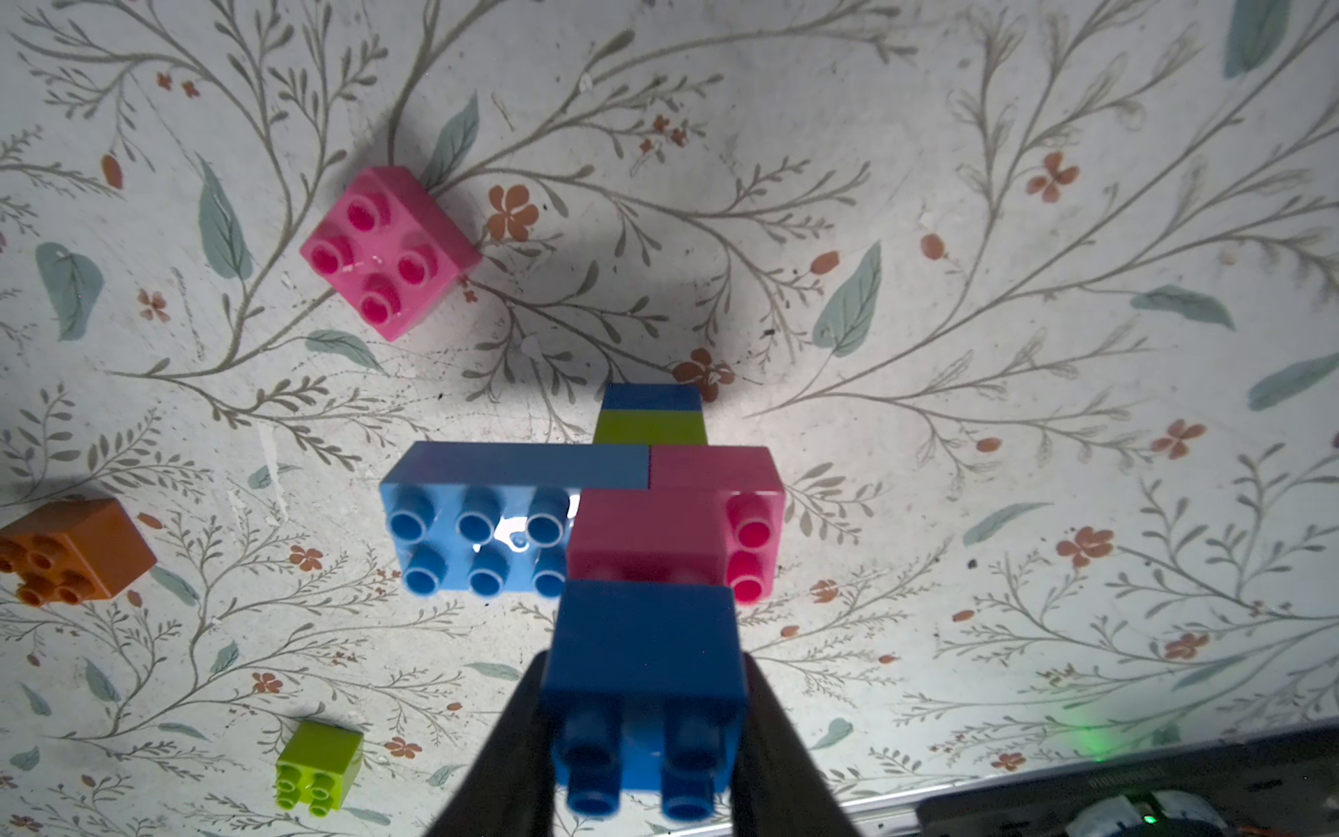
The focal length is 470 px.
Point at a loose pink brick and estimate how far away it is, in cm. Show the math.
Position in the image: (390, 250)
Opposite edges: (342, 296), (435, 202)
Span in pixels = sqrt((435 - 342)^2 + (296 - 202)^2) = 132 px
True span ≈ 3.6 cm
Depth = focal length * true span / span in pixels = 470 * 3.6 / 132 = 12.8 cm
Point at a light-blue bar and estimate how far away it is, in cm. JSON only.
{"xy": [471, 522], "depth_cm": 11.3}
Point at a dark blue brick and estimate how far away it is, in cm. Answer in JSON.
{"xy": [644, 637], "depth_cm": 7.9}
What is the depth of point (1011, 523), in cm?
17.8
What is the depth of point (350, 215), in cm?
11.9
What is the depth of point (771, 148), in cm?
13.0
